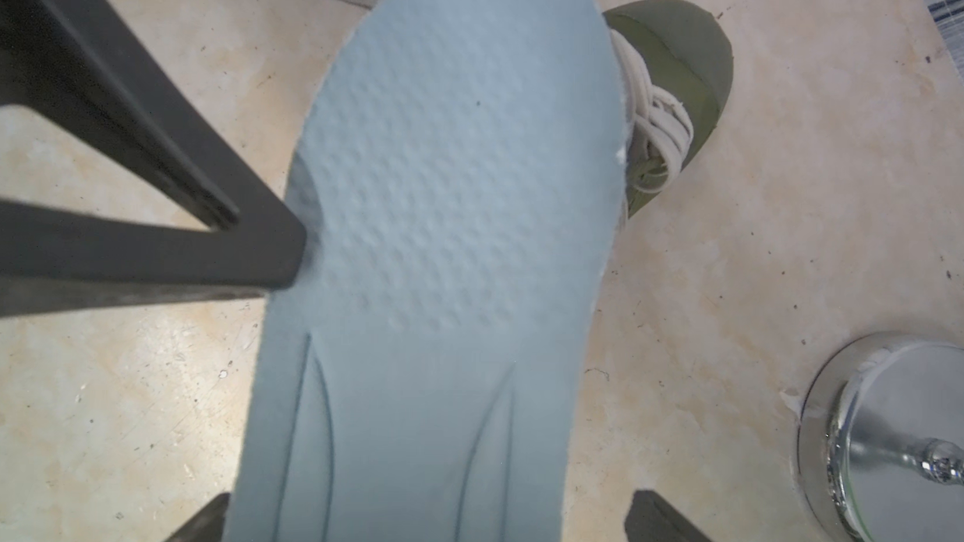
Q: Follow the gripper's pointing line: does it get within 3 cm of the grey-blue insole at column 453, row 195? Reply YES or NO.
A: NO.
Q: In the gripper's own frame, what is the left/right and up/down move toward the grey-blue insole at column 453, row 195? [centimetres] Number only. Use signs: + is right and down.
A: [0.2, -6.6]
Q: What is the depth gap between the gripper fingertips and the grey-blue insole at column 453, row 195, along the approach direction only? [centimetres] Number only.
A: 1.2
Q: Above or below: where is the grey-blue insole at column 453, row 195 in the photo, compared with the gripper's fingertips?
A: Above.
